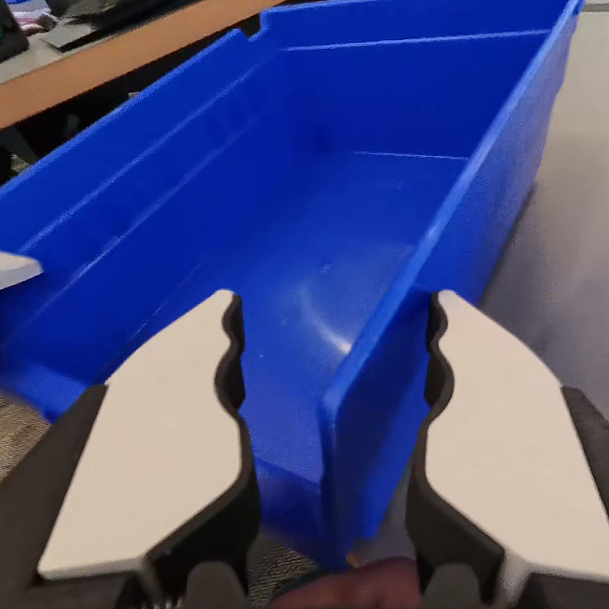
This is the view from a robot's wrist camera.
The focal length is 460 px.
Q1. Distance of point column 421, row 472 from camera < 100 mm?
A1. yes

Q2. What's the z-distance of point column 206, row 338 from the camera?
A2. 105 mm

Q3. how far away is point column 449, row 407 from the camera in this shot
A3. 83 mm

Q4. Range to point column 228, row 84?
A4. 317 mm

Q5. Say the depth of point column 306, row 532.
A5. 124 mm

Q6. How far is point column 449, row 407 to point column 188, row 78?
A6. 279 mm

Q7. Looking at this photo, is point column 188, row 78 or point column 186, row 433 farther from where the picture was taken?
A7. point column 188, row 78

